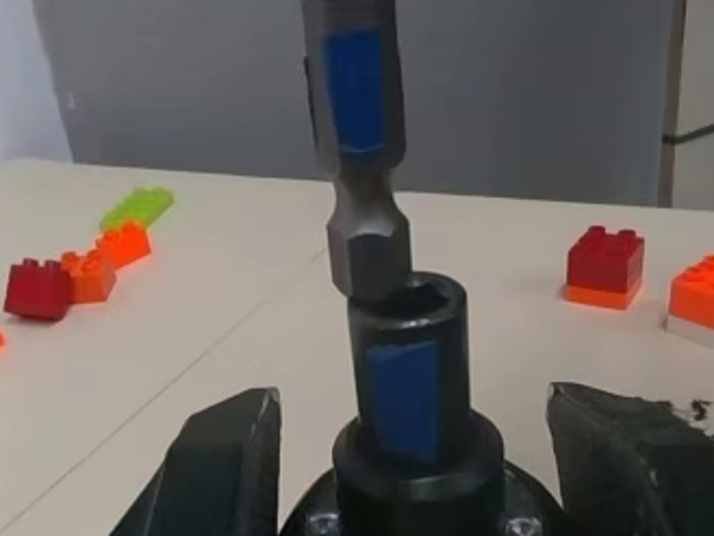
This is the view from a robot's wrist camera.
1. I'd like to know the width of the small red toy brick at (37, 285). A rough figure will do. Tell me briefly.
Somewhere near 34 mm.
